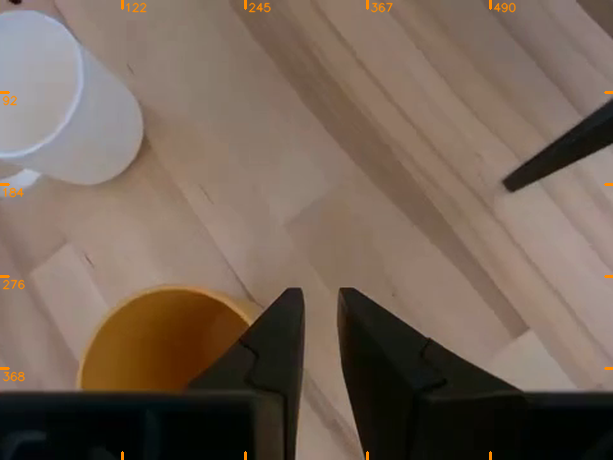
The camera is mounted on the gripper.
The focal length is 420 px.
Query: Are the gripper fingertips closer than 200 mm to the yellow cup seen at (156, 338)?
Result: Yep.
